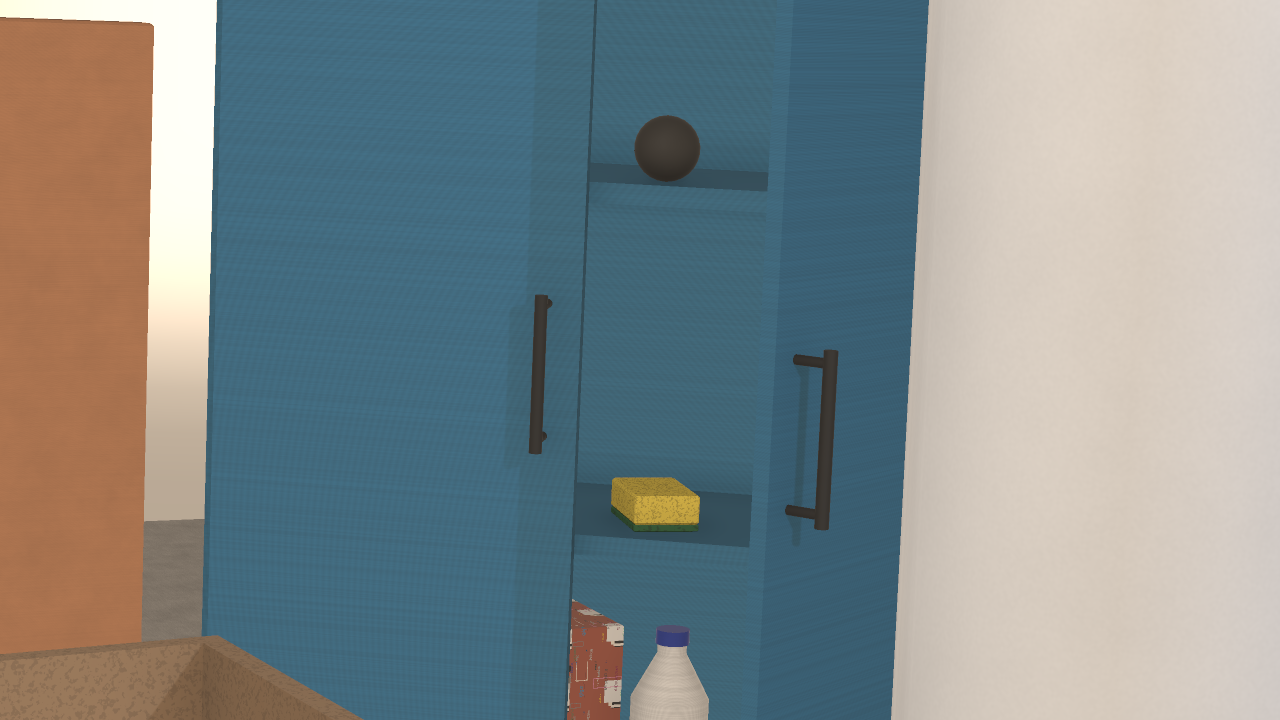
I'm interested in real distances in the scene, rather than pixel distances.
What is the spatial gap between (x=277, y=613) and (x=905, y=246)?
2.151ft

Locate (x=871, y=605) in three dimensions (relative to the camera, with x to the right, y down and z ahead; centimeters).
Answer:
(18.3, 19.5, 220.5)

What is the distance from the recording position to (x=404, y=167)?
235.8 centimetres

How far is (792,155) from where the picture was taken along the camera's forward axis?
2031 millimetres

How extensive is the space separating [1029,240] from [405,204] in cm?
198.0

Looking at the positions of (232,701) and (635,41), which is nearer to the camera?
(232,701)

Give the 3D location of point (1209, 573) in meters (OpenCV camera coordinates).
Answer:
(0.082, 0.031, 0.400)

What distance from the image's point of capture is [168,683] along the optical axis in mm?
988

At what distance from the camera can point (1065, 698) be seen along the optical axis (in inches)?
15.95

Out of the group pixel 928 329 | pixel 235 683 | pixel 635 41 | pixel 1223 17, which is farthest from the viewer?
pixel 635 41

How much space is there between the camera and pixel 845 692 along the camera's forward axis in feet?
7.173

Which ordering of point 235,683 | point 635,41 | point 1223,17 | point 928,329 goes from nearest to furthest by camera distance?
point 1223,17 → point 928,329 → point 235,683 → point 635,41

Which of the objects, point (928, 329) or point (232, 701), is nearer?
point (928, 329)

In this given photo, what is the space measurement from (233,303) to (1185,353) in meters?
2.047

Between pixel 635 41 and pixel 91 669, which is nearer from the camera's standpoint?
pixel 91 669

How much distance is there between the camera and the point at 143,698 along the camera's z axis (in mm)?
983

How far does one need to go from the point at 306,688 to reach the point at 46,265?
10.409ft

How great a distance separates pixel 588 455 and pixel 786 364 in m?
0.603

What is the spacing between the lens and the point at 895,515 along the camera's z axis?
7.285ft

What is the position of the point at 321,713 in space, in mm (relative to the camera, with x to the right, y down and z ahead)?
(-104, 115, 906)

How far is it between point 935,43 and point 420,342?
1967mm

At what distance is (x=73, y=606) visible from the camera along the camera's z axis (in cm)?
409.9

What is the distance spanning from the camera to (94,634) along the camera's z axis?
4.118 metres
